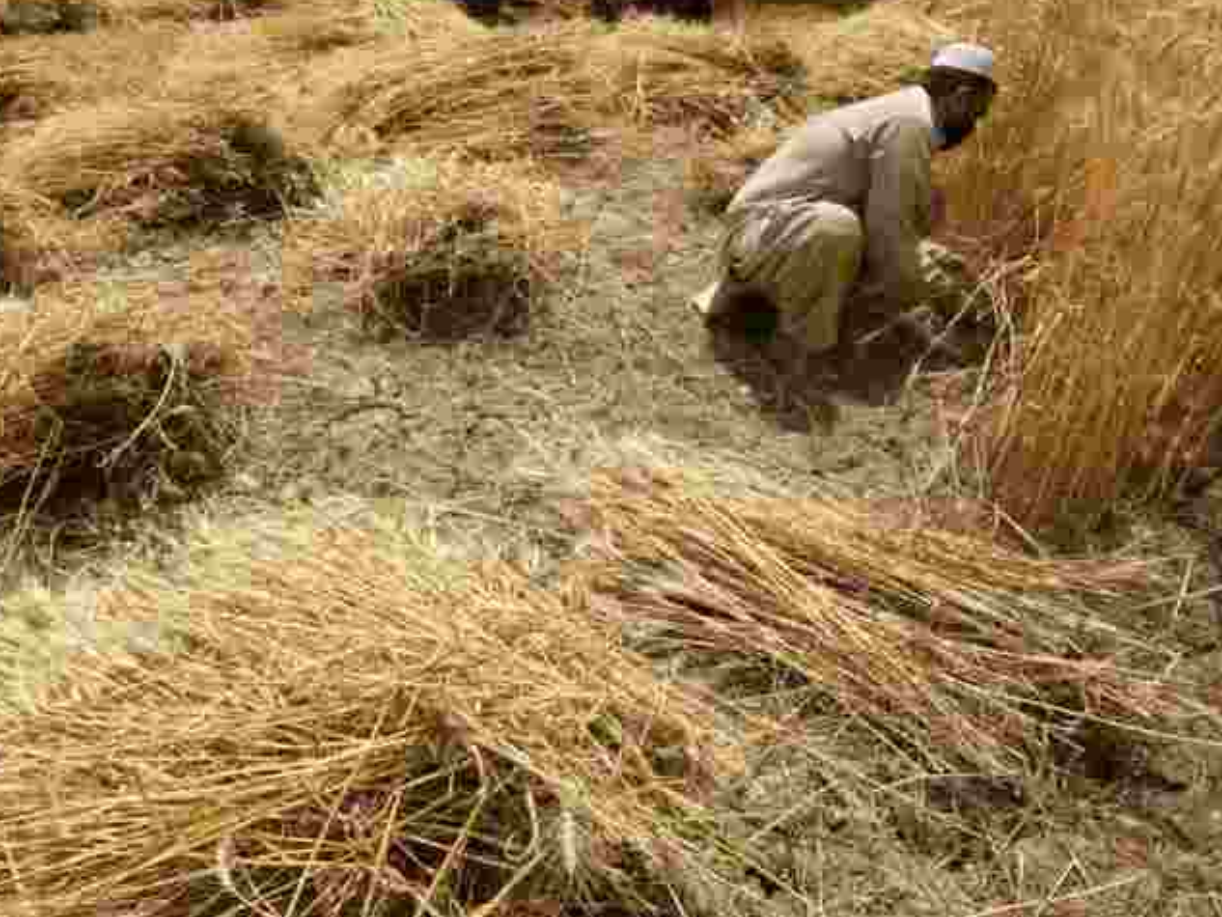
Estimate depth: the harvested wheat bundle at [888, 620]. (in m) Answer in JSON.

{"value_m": 1.57}

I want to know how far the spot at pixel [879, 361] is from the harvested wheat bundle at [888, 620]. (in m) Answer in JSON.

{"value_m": 0.83}

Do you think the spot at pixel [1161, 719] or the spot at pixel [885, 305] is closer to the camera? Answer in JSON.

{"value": "spot at pixel [1161, 719]"}

